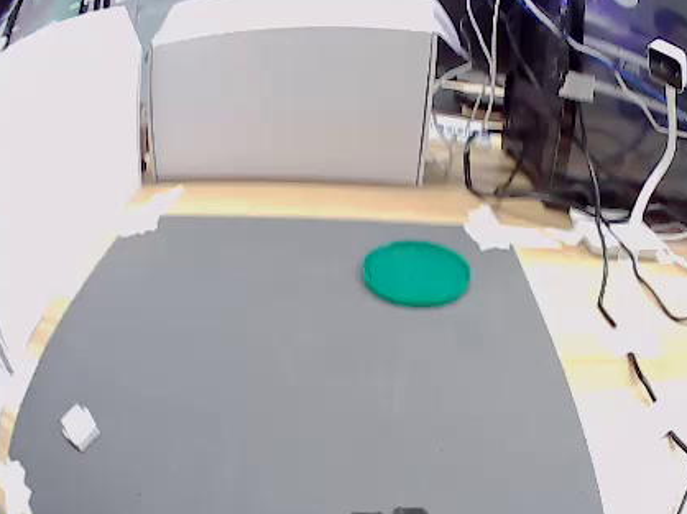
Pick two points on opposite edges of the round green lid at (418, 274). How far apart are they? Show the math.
True span ≈ 8.6 cm
Edge pixels: (364, 274), (470, 274)
Span in the image = 470 − 364 = 106 px
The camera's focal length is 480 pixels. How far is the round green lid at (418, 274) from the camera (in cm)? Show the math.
Distance = focal length × true span / span in the image = 480 × 8.6 / 106 = 38.9 cm
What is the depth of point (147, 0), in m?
2.953
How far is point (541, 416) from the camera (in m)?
0.257
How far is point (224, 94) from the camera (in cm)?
46.8
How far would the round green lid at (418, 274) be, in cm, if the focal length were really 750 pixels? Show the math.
Distance = focal length × true span / span in the image = 750 × 8.6 / 106 = 60.8 cm
